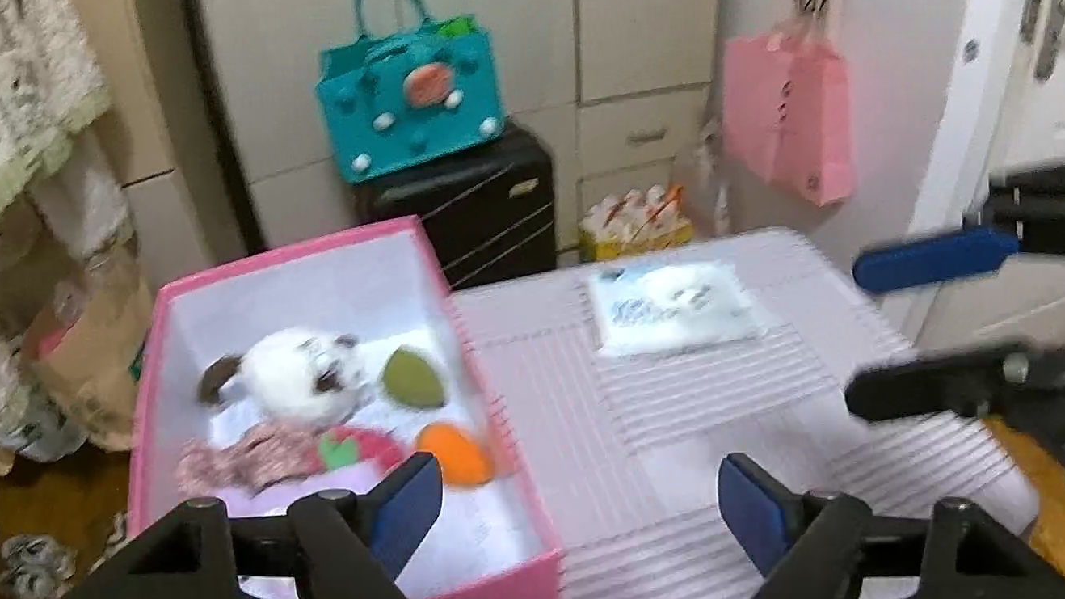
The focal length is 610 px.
Question: For a product photo, which of the pink paper bag at (783, 81) or the olive-green teardrop sponge would need the bigger light tent?
Answer: the pink paper bag

Question: To drag the pink box at (370, 281) toward the middle of the image, which side of it do you hold, right or left?
Answer: right

Question: If the pink paper bag at (783, 81) rested centered on top of the olive-green teardrop sponge, would it hide the olive-green teardrop sponge from a camera looking straight down?
Answer: yes

